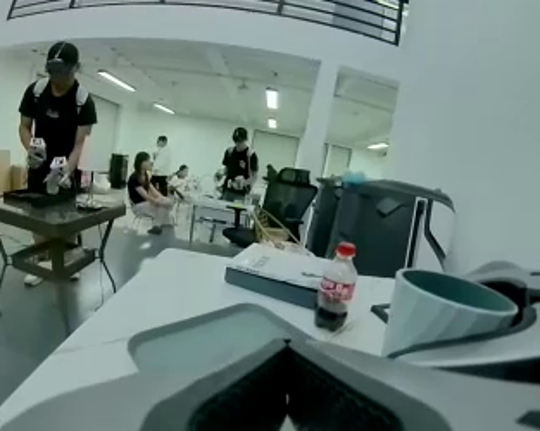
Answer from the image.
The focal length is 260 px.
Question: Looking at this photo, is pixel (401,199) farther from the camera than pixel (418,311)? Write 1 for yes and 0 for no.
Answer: 1

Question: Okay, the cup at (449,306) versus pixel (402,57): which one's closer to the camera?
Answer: the cup at (449,306)

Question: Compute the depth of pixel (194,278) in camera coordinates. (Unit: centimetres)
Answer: 55.6 cm

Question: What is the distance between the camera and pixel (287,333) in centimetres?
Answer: 40.9 cm

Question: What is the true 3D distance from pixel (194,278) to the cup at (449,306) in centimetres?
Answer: 52.1 cm

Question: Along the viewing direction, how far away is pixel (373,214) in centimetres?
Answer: 131.7 cm

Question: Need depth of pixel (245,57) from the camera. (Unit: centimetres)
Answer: 322.6 cm

